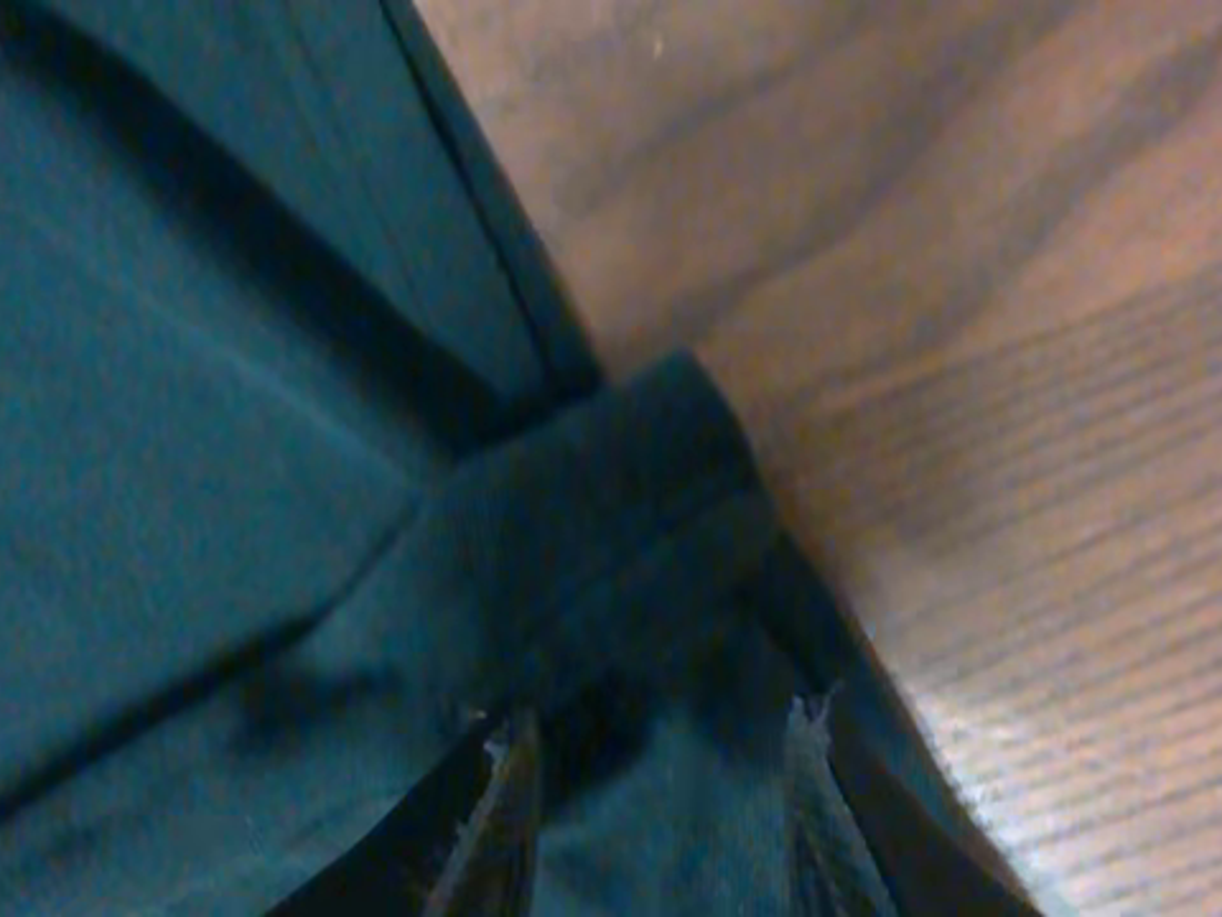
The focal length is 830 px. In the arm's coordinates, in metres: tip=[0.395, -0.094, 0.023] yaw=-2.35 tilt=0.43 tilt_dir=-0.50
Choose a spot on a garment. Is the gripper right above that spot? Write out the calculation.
Garment: pixel (278, 520)
Where the gripper would land: (689, 683)
Error right in the picture ~ -0.068 m
Error up in the picture ~ 0.023 m
Picture right, in the arm's axes = (cos(yaw), sin(yaw)) = (cos(-2.35), sin(-2.35)) = (-0.703, -0.711)
Picture up, in the arm's axes = (-sin(yaw), cos(yaw)) = (0.711, -0.703)
Move = error right * picture right + error up * picture up = -0.068 * (-0.703, -0.711) + 0.023 * (0.711, -0.703) = (0.064, 0.032) m
Goal = tip + move = (0.395, -0.094) + (0.064, 0.032) = (0.459, -0.062) m
Length of the move = sqrt(0.064**2 + 0.032**2) = 0.072 m
Lined up (within 0.02 m)? 0.072 >= 0.02, so no
